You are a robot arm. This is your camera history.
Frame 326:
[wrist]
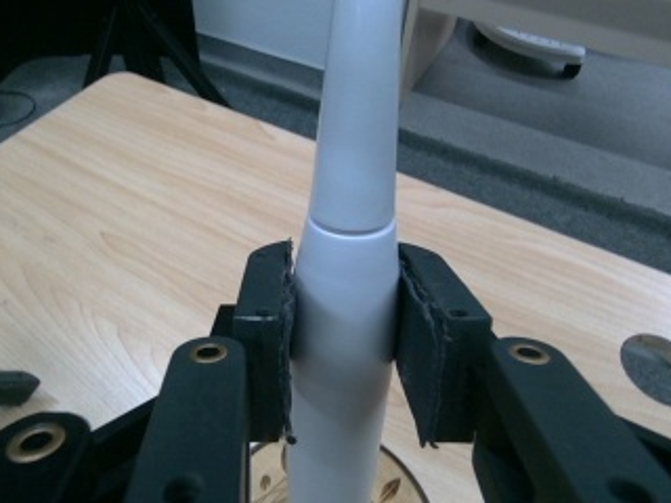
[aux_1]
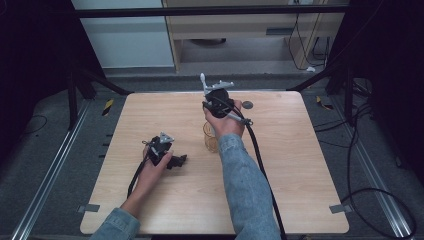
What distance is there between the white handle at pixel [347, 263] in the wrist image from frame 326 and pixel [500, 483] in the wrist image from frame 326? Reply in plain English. I get 41 mm.
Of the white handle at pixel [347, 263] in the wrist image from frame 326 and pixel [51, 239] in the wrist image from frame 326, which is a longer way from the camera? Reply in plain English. Pixel [51, 239] in the wrist image from frame 326 is the more distant one.
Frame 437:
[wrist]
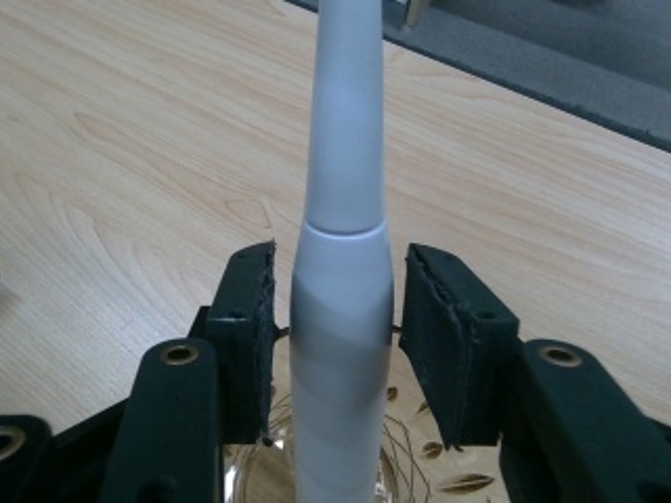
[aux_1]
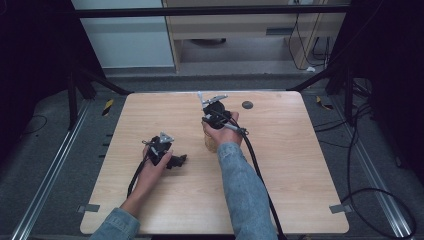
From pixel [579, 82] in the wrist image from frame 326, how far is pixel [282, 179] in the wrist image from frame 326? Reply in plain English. I'd say 1606 mm.
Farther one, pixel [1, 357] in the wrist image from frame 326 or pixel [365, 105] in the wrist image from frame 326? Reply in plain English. Pixel [1, 357] in the wrist image from frame 326 is the farther one.
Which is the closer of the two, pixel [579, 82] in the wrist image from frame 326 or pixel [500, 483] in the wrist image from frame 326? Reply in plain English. pixel [500, 483] in the wrist image from frame 326
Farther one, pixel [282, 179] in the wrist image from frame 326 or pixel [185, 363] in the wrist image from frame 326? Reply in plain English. Pixel [282, 179] in the wrist image from frame 326 is more distant.
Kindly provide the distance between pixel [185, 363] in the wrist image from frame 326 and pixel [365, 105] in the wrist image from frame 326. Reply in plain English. They're about 50 mm apart.
